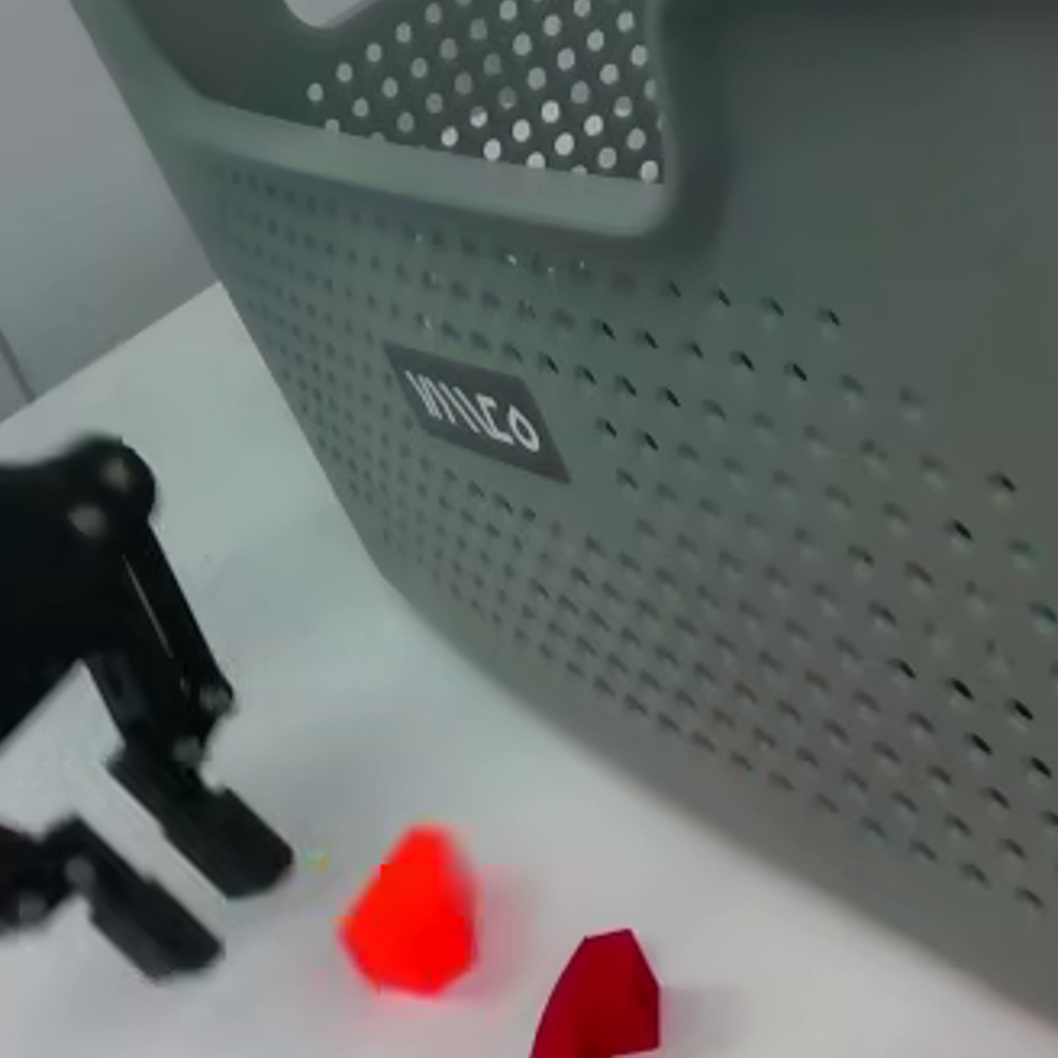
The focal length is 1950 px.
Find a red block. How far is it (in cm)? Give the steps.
Position in the image: (408, 937)
Edges: (374, 984), (463, 865)
Size in pixels = √((463 − 374)² + (984 − 865)²) = 149 px
Real size ≈ 3.0 cm
Depth = focal length × real size ÷ size in pixels = 1950 × 3.0 ÷ 149 = 39.3 cm
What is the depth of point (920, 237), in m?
0.22
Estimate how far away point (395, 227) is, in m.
0.34
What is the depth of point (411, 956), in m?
0.39
